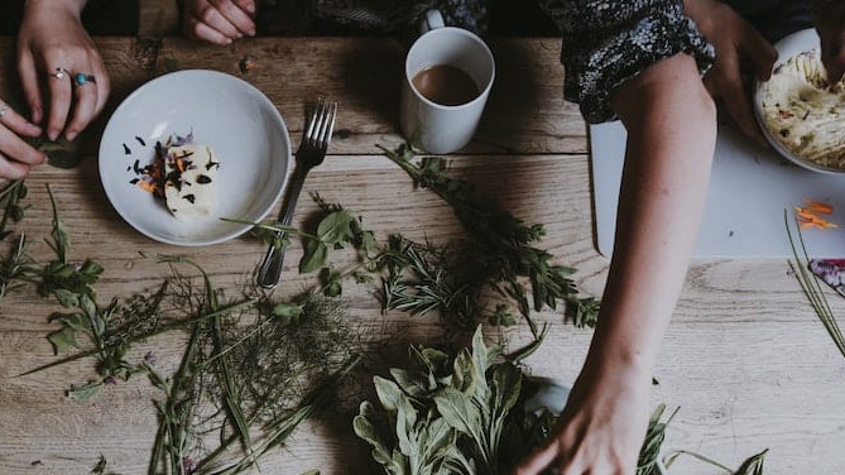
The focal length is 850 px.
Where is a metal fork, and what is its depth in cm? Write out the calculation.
Position in the image: (296, 181)
Edge pixels: (263, 287), (329, 102)
Apparent span = sqrt((329 - 263)**2 + (287 - 102)**2) = 196 px
Actual span ~ 19.2 cm
Depth = focal length * actual span / apparent span = 850 * 19.2 / 196 = 83.3 cm
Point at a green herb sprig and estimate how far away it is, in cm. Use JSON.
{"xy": [840, 337], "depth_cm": 83.3}
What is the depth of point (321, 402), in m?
0.796
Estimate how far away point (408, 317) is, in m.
0.821
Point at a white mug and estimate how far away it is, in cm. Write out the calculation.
Position in the image: (437, 115)
Edge pixels: (435, 153), (454, 27)
Apparent span = sqrt((454 - 435)**2 + (153 - 27)**2) = 127 px
Actual span ~ 11.9 cm
Depth = focal length * actual span / apparent span = 850 * 11.9 / 127 = 79.6 cm
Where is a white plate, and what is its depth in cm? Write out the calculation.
Position in the image: (209, 125)
Edge pixels: (97, 161), (289, 148)
Apparent span = sqrt((289 - 97)**2 + (161 - 148)**2) = 192 px
Actual span ~ 18.8 cm
Depth = focal length * actual span / apparent span = 850 * 18.8 / 192 = 83.2 cm
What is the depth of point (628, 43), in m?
0.739
